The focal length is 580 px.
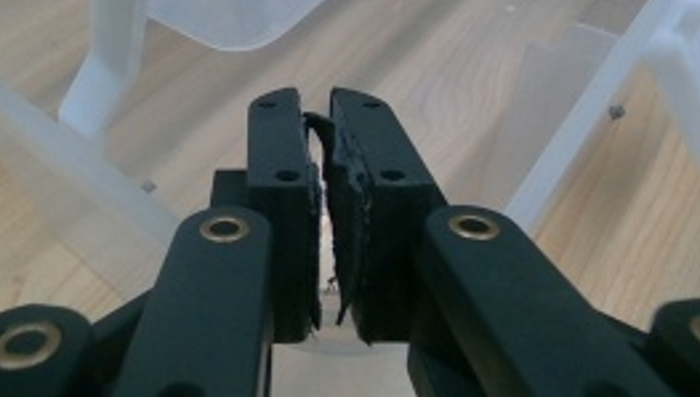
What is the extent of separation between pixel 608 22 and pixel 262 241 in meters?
0.29

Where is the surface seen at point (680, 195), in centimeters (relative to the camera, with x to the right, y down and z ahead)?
(12.6, -0.2, 24.1)

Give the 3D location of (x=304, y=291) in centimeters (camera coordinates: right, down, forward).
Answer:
(-0.7, 1.4, 8.9)

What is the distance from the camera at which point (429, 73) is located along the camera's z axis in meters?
0.28

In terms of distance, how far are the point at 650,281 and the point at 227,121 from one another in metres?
0.18

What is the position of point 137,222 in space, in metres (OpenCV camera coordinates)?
(-0.040, 0.005, 0.106)

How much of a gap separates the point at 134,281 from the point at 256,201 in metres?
0.12

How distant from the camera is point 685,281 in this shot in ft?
0.72

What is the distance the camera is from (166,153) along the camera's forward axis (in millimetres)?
246

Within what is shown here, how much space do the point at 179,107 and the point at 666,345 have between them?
9.32 inches

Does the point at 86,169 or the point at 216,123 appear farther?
the point at 216,123

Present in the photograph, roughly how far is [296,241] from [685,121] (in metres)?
0.14

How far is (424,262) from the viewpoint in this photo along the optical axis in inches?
3.11

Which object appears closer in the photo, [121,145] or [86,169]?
[86,169]

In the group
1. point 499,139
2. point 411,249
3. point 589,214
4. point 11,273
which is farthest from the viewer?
point 499,139

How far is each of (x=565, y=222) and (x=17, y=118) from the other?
0.19 meters

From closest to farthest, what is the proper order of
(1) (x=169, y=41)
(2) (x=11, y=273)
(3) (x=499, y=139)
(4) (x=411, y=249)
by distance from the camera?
(4) (x=411, y=249) < (2) (x=11, y=273) < (3) (x=499, y=139) < (1) (x=169, y=41)

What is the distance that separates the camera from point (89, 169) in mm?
121

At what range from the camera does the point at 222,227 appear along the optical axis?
0.08 metres

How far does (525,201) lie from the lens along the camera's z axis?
0.354 feet

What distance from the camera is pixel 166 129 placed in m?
0.26

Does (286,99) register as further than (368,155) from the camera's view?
Yes

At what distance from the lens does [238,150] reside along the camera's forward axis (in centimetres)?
24.8
